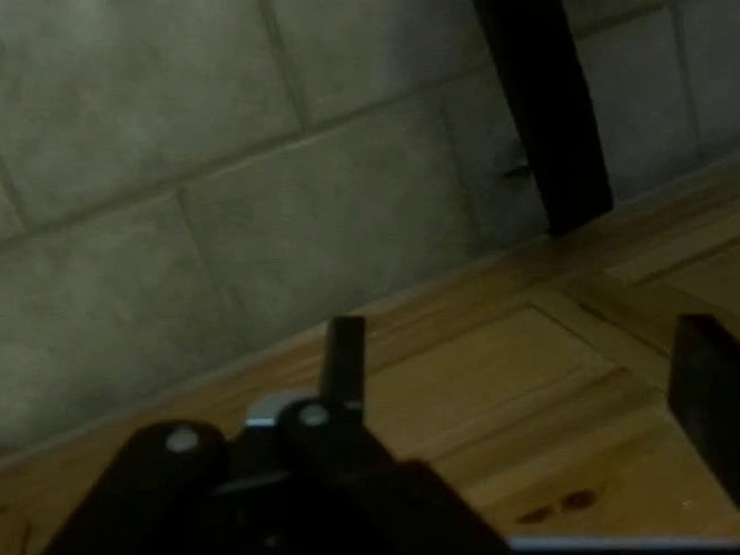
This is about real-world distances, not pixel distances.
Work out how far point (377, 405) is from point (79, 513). 65.1 centimetres
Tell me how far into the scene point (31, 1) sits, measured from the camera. 81.6 centimetres
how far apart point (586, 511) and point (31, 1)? 70.3 centimetres
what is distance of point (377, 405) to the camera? 74.5 centimetres
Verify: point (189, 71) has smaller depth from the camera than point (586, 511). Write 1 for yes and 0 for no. 0
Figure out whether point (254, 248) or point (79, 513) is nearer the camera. Point (79, 513)
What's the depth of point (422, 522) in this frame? 9.2 centimetres
